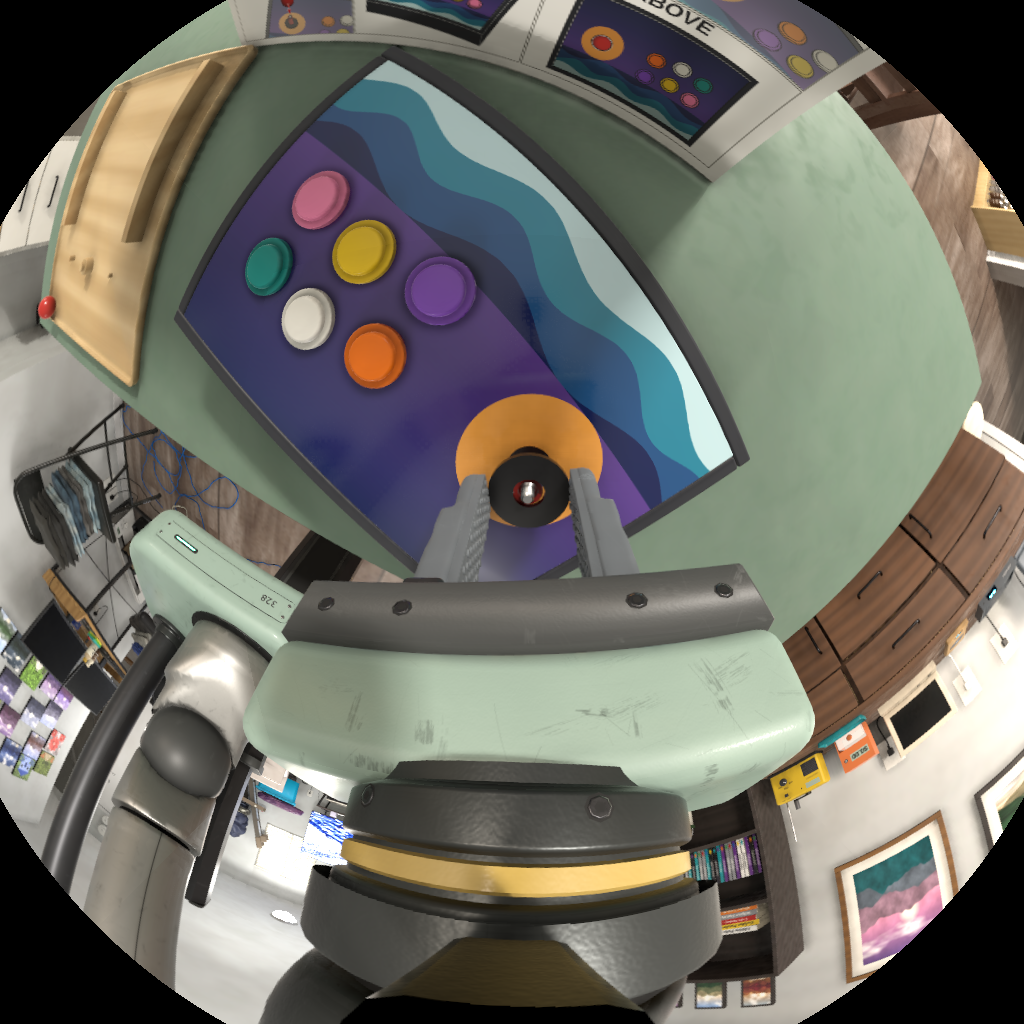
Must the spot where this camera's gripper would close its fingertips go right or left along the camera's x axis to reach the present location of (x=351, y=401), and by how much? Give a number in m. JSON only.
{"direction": "left", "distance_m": 0.094}

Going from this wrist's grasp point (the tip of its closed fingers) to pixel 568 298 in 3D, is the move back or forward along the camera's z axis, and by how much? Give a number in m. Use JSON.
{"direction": "back", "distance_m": 0.024}

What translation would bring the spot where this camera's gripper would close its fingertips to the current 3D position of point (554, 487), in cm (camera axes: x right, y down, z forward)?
(1.1, -0.1, -0.5)

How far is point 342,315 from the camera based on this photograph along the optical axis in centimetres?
14.5

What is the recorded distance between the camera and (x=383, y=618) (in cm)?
7.1

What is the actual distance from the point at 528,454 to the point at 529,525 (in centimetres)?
3.6

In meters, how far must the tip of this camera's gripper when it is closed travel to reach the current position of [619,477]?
0.056

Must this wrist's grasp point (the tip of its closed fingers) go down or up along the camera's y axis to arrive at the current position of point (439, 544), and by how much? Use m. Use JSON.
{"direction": "down", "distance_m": 0.021}

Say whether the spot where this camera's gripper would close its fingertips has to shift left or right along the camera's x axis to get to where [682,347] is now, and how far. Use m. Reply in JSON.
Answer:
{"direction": "right", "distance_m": 0.076}

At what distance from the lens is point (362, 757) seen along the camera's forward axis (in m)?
0.044

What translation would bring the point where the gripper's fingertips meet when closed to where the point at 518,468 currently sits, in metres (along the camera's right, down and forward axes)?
(-0.005, -0.009, -0.009)

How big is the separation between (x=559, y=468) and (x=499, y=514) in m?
0.037

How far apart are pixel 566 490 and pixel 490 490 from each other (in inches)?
1.36

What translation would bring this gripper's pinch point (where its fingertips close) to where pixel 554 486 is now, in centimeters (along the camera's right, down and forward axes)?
(1.1, -0.1, -0.5)

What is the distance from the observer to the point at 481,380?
162mm

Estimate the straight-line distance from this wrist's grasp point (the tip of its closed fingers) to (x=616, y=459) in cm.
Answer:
5.3

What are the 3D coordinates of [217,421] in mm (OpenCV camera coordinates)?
(-262, -81, 231)

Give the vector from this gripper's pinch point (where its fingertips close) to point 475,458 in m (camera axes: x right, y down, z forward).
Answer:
(-0.027, -0.018, 0.021)

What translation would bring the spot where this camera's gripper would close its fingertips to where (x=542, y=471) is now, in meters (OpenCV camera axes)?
(0.006, -0.008, -0.009)

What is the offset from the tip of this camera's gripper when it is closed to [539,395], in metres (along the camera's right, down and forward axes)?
(0.006, -0.046, 0.002)
